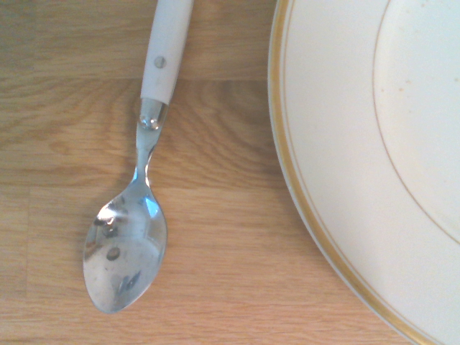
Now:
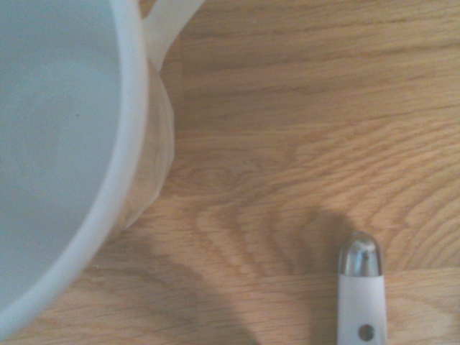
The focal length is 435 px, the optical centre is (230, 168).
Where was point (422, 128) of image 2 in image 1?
out of view
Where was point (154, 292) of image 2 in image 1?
out of view
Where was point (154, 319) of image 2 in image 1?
out of view
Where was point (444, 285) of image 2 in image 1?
out of view
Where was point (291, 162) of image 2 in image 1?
out of view
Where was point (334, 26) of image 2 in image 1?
out of view
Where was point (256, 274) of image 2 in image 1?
out of view
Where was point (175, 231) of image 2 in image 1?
out of view
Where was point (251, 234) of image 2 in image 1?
out of view
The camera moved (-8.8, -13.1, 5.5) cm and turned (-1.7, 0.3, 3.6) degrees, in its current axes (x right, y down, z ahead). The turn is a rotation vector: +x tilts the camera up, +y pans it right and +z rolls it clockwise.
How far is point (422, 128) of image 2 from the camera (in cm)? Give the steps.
Same point in image 1: out of view, so can't triangulate
Estimated depth ~ 14.6 cm
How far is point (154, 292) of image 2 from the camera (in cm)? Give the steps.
Same point in image 1: out of view, so can't triangulate
Estimated depth ~ 14.7 cm
